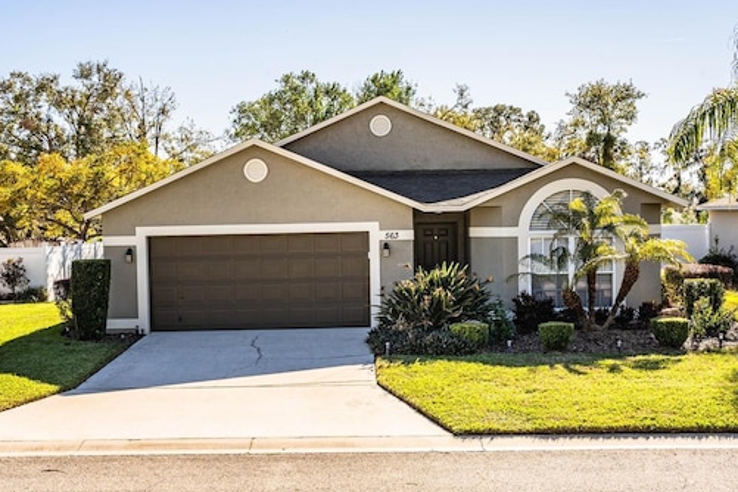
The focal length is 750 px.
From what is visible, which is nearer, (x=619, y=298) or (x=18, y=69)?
(x=619, y=298)

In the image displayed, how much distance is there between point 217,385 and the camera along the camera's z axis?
11.4m

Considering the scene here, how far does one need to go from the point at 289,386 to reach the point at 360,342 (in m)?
3.58

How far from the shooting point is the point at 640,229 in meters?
14.2

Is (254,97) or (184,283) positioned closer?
(184,283)

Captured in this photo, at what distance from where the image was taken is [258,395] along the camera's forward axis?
35.2 feet

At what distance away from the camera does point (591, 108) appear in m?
39.9

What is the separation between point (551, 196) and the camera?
16.6 metres

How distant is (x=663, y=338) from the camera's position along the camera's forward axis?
1334 cm

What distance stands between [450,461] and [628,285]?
7.96 metres

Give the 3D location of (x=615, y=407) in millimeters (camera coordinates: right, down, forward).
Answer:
(3100, 2035, 9479)

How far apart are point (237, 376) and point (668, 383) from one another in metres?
6.49

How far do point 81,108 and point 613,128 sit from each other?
2866 centimetres

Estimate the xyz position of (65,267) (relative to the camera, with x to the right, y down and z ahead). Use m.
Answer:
(-10.11, 0.71, 24.77)

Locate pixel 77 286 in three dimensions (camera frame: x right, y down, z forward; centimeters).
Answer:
(-579, 80, 1476)

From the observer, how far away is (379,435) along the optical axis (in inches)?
346

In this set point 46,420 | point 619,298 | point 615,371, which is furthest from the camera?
point 619,298

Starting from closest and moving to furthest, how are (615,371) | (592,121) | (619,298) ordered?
(615,371) < (619,298) < (592,121)

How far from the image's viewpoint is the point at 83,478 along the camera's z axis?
745cm

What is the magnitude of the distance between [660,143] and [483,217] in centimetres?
3714

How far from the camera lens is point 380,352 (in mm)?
13404

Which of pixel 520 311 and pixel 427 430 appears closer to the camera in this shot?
pixel 427 430

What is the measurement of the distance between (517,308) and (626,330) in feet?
7.10
